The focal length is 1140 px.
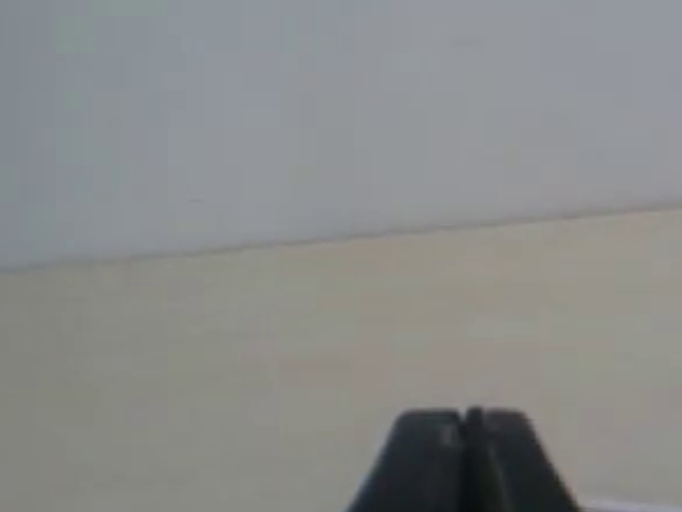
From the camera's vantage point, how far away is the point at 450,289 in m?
0.648

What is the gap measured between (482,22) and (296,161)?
0.138 m

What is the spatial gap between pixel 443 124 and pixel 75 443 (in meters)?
0.275

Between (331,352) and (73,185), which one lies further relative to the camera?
(73,185)

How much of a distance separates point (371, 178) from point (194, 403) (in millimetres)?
191

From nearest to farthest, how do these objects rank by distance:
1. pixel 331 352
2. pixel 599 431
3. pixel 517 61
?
pixel 599 431
pixel 331 352
pixel 517 61

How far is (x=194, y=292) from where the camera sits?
0.666 meters

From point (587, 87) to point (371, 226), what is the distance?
0.519ft

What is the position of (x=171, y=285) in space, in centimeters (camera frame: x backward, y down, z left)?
(-67.6, 1.6, 9.7)

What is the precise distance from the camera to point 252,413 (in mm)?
563

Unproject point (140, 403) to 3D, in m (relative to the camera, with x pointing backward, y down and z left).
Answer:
(-0.576, 0.071, 0.096)

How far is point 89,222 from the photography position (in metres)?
0.696

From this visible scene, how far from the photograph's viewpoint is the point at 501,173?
699 mm

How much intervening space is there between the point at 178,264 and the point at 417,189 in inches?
5.90

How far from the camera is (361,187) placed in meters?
0.697

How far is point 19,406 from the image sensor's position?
0.584 meters

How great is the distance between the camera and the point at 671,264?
656 millimetres

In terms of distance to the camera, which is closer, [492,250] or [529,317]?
[529,317]

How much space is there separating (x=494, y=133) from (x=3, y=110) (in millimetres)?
280

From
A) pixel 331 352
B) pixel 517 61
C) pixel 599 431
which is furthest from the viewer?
pixel 517 61

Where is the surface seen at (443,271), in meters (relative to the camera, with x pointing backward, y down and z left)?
(-0.667, 0.009, -0.060)

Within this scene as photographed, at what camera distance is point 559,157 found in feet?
2.281

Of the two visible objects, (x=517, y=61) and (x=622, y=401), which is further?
(x=517, y=61)
